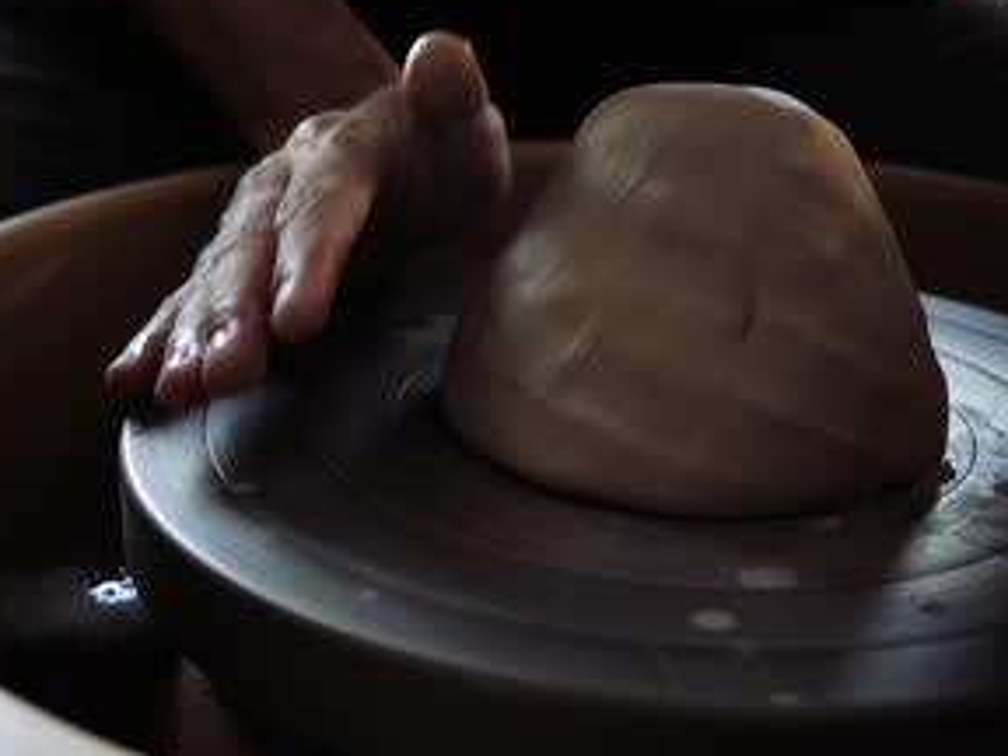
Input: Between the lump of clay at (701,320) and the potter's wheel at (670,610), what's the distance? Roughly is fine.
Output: 4 inches
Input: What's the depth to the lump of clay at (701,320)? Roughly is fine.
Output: 31 inches
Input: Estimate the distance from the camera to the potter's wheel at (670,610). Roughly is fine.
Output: 30 inches
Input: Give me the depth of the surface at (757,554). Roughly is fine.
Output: 31 inches
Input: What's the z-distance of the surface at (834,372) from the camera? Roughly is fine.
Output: 31 inches
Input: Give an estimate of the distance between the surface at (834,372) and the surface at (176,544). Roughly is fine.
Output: 8 inches
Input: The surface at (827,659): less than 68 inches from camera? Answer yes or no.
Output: yes
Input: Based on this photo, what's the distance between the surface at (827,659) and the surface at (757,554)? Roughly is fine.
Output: 2 inches
